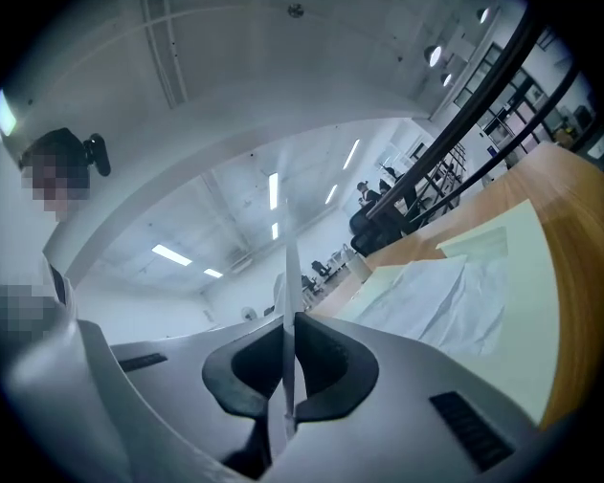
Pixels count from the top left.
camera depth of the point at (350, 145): 418 cm
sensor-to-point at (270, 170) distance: 329 cm
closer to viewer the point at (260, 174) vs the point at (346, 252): the point at (346, 252)
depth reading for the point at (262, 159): 292 cm
